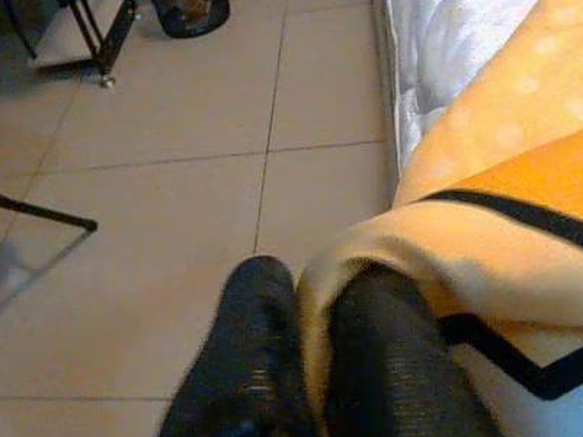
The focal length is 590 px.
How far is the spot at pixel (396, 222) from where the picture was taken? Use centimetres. It's about 9 centimetres away.
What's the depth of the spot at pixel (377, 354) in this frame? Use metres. That's 0.07 metres.
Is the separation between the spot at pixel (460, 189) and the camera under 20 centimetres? Yes
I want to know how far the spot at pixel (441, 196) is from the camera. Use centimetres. Roughly 9 centimetres from the viewpoint.
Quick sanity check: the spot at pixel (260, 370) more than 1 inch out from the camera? Yes
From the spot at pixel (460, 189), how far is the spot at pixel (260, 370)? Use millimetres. It's about 50 millimetres.
